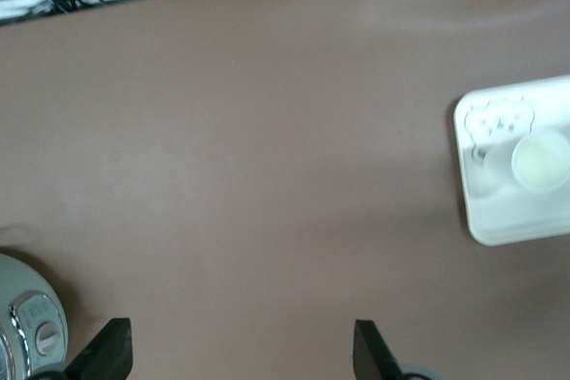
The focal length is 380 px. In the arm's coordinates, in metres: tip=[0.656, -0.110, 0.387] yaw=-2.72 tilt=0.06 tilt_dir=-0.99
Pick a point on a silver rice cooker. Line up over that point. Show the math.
Silver rice cooker: at (8, 320)
Where the gripper would land: (262, 231)
Offset right in the image ≈ -0.302 m
Offset up in the image ≈ -0.087 m
Image right, in the arm's axes = (cos(yaw), sin(yaw)) = (cos(-2.72), sin(-2.72)) = (-0.912, -0.409)
Image up, in the arm's axes = (-sin(yaw), cos(yaw)) = (0.409, -0.912)
Move = offset right · image right + offset up · image up = -0.302 · (-0.912, -0.409) + (-0.087) · (0.409, -0.912) = (0.240, 0.203) m
Target = tip + move = (0.656, -0.110) + (0.240, 0.203) = (0.896, 0.093) m
Distance to move = √(0.240² + 0.203²) = 0.314 m
Lined up already (within 0.02 m)? 0.314 ≥ 0.02, so no
